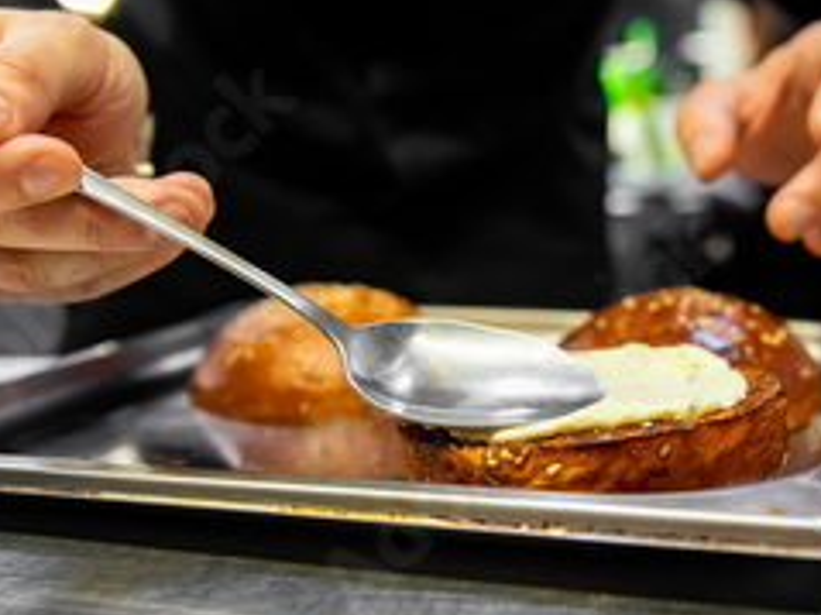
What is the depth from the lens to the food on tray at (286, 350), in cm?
48.3
